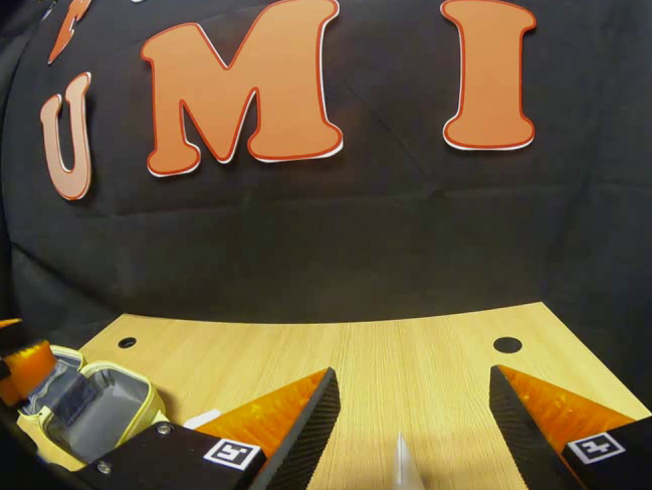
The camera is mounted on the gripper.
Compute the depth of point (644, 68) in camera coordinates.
About 28.6 cm.
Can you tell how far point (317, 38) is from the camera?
Looks like 39.4 cm.
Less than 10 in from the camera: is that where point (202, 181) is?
no
